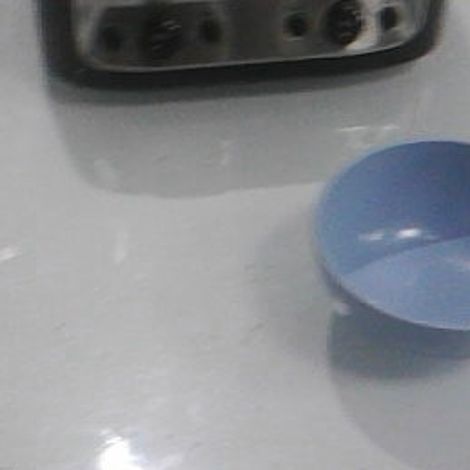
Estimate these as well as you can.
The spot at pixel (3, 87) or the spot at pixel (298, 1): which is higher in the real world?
the spot at pixel (298, 1)

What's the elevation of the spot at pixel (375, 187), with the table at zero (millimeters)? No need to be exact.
40mm

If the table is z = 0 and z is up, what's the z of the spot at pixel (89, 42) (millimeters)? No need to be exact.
49mm

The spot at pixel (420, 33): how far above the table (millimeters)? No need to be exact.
36mm

